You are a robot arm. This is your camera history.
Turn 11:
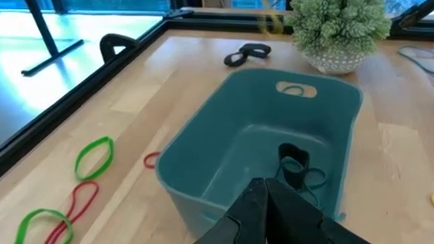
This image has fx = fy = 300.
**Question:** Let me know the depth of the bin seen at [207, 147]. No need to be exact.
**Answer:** 12 inches

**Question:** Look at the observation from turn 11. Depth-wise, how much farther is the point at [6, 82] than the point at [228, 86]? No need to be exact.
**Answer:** 85 inches

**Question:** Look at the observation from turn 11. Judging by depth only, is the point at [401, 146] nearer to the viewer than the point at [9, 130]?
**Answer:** yes

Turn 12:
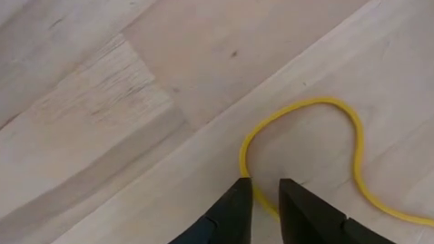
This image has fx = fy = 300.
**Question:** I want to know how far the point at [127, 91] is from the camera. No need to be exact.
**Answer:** 4 inches

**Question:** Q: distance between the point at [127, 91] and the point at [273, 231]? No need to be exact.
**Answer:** 3 inches

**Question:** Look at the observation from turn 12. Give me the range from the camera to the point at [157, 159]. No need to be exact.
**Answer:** 4 inches

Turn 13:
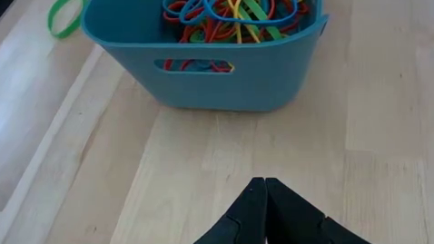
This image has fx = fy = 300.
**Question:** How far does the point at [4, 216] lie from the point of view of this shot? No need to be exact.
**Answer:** 8 inches

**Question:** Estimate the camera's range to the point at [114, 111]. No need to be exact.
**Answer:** 10 inches

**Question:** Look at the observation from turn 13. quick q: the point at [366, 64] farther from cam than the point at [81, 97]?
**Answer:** no

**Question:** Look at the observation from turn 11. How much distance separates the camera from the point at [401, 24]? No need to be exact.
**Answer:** 23 inches

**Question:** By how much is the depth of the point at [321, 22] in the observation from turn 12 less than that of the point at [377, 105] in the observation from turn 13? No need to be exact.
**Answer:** 4 inches

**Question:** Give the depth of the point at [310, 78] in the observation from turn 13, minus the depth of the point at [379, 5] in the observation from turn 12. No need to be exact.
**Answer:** 5 inches

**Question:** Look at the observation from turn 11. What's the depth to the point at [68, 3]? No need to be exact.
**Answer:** 142 inches

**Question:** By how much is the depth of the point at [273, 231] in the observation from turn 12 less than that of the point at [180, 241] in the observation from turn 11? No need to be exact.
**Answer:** 6 inches

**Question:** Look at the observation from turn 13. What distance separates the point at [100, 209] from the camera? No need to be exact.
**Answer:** 8 inches

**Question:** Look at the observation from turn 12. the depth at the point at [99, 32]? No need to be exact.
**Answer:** 4 inches

